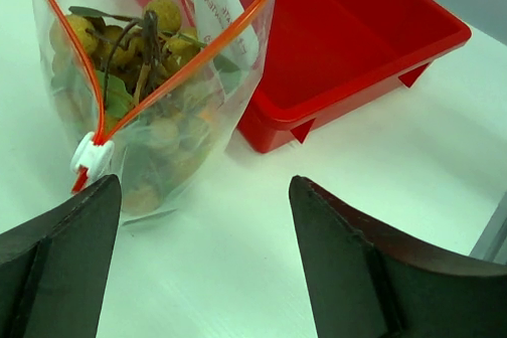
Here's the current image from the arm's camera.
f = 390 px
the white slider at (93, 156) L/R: Left
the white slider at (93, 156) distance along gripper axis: 1 cm
